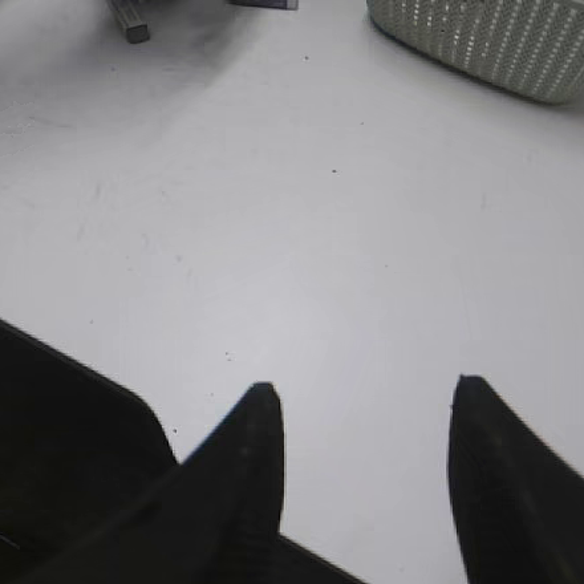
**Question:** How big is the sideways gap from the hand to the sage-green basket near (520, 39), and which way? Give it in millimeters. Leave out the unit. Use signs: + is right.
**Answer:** +104

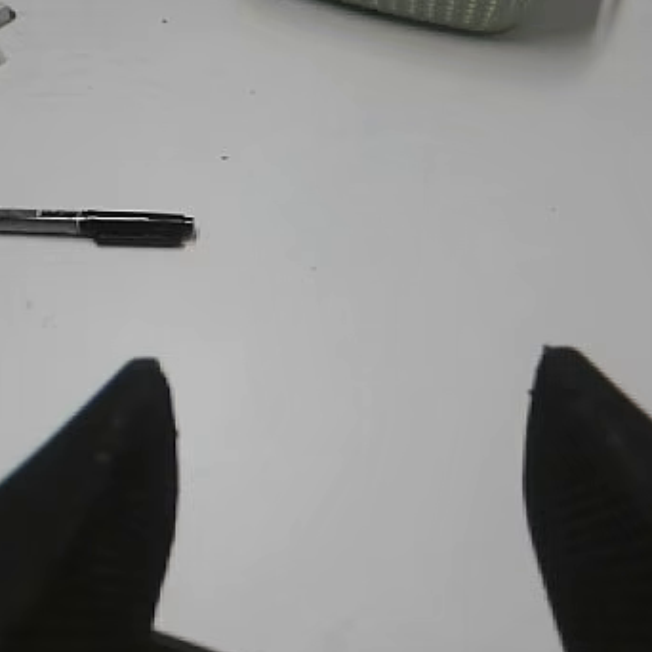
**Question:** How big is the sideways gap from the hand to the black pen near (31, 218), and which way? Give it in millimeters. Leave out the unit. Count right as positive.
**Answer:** -137

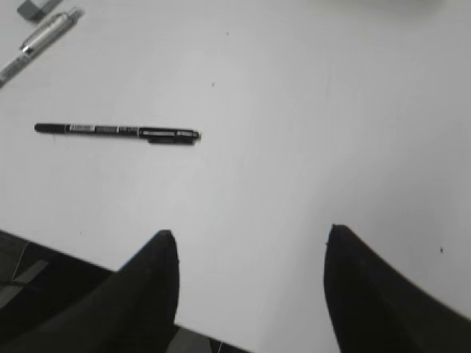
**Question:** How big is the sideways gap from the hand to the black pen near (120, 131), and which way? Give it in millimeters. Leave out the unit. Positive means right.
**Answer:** -107

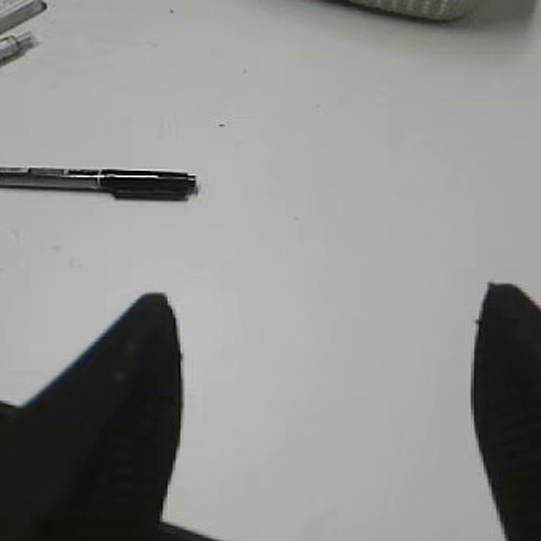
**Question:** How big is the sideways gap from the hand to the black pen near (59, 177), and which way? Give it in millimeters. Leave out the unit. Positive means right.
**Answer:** -137

